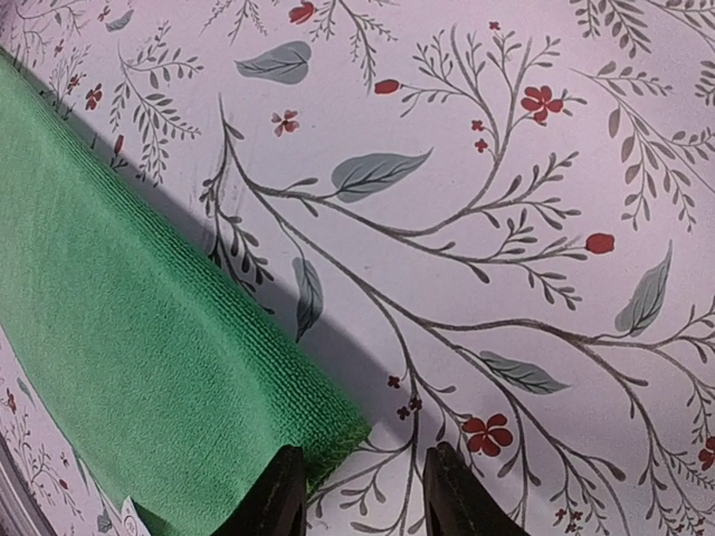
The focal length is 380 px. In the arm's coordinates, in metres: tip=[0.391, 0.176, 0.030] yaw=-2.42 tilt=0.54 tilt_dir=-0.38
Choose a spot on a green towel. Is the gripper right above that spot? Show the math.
Green towel: pixel (174, 388)
Spot straight below the gripper: (382, 429)
Error right in the image ≈ -0.080 m
Error up in the image ≈ 0.008 m
Image right, in the arm's axes = (cos(yaw), sin(yaw)) = (cos(-2.42), sin(-2.42)) = (-0.751, -0.661)
Image up, in the arm's axes = (-sin(yaw), cos(yaw)) = (0.661, -0.751)
Move = error right × image right + error up × image up = -0.080 × (-0.751, -0.661) + 0.008 × (0.661, -0.751) = (0.065, 0.047) m
Goal = tip + move = (0.391, 0.176) + (0.065, 0.047) = (0.456, 0.223) m
Distance to move = √(0.065² + 0.047²) = 0.080 m
Lined up (within 0.02 m)? 0.080 ≥ 0.02, so no
